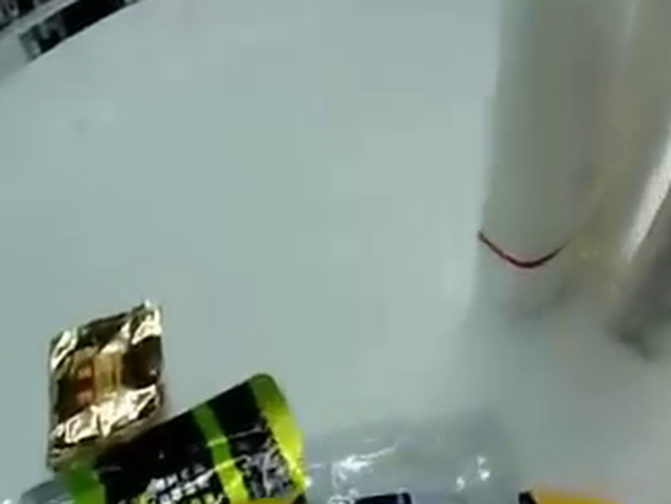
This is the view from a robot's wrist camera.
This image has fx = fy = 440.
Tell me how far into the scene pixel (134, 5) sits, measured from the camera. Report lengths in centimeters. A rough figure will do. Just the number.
73
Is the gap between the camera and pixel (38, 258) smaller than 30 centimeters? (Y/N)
Y
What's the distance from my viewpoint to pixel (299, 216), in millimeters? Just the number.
203
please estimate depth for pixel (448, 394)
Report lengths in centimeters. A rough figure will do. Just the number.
14
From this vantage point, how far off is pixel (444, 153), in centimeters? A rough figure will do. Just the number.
22
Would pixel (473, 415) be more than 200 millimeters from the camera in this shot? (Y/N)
N
